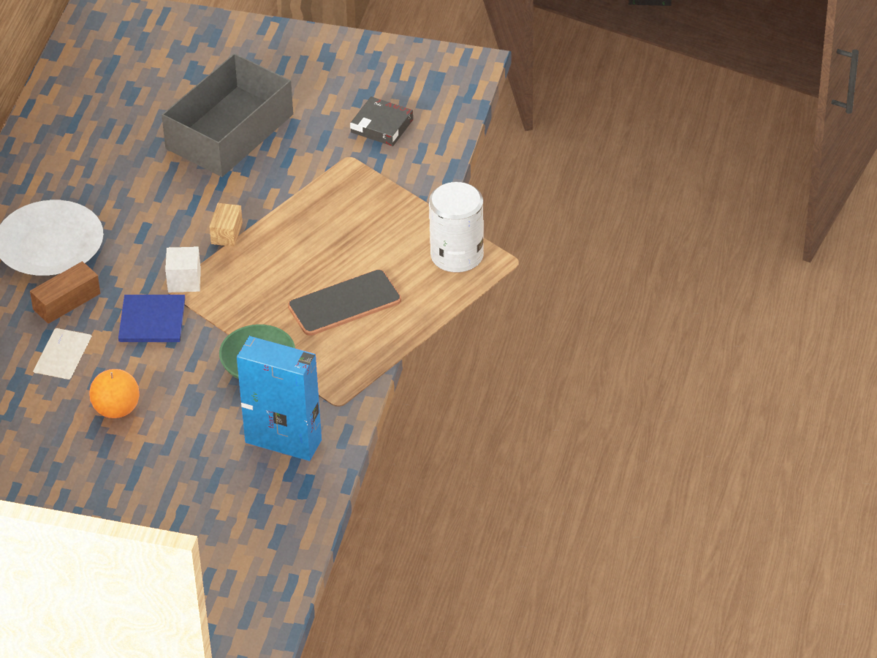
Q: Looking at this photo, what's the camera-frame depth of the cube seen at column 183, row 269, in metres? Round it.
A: 4.0
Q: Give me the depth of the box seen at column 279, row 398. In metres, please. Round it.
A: 3.8
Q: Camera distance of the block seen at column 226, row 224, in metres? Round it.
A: 4.1
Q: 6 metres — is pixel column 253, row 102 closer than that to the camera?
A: yes
